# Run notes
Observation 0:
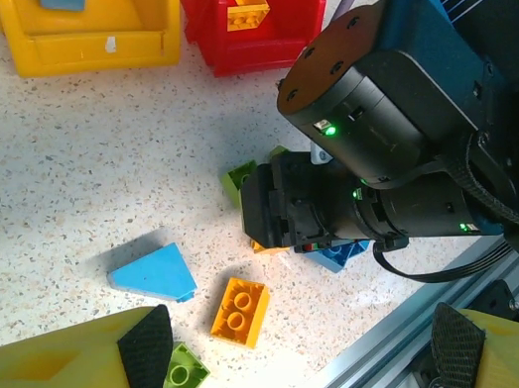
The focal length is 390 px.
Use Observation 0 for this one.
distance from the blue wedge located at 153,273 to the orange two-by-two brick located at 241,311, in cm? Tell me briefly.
Best guess: 8 cm.
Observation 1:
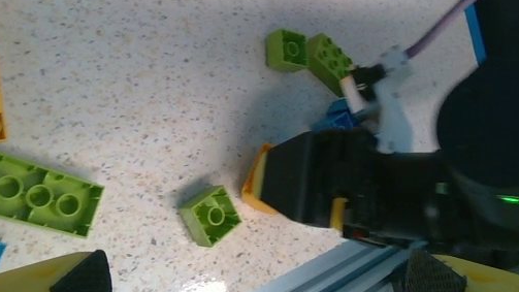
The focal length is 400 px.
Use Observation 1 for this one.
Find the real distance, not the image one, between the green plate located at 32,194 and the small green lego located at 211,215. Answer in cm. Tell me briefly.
That's roughly 12 cm.
